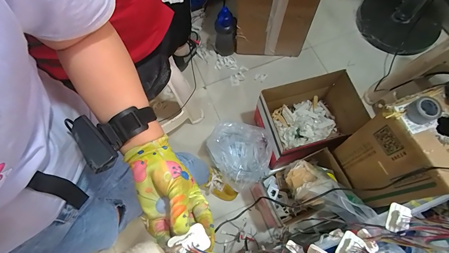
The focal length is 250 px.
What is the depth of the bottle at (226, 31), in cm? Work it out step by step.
Endpoints: (225, 5), (223, 56)
Actual span ≈ 24.3 cm
Span in the image = sqrt((225 - 223)^2 + (56 - 5)^2) = 51 px
Distance = focal length * actual span / span in the image = 250 * 24.3 / 51 = 119.1 cm
